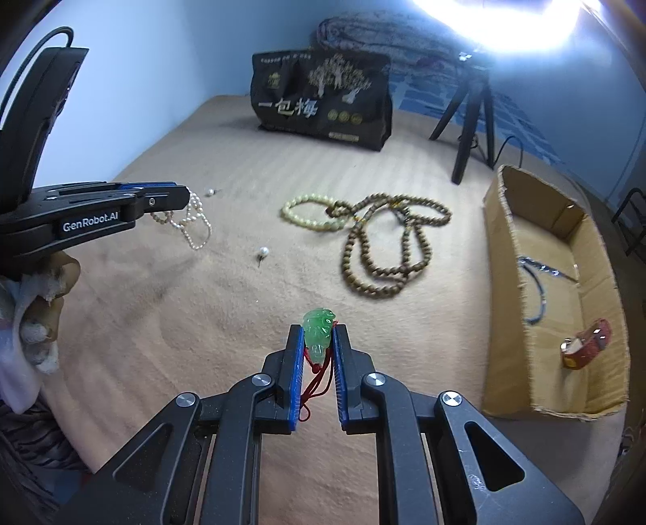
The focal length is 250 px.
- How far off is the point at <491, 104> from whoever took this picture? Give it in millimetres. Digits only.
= 233
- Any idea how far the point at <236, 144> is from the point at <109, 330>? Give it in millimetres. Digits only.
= 332
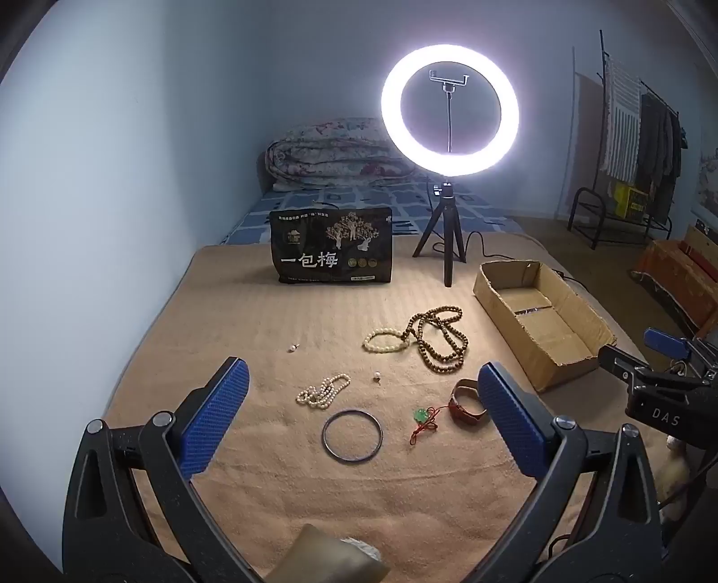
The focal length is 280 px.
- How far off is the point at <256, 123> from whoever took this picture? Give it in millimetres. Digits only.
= 1037
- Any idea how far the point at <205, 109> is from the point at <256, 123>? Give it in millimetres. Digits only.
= 500
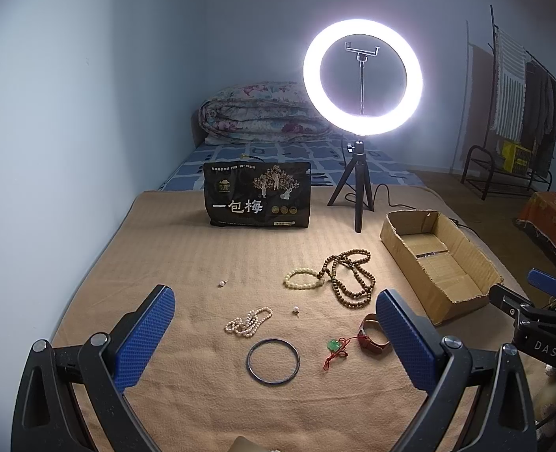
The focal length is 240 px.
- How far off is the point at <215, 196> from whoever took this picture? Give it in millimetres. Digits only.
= 520
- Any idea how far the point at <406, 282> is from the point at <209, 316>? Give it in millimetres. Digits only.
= 345
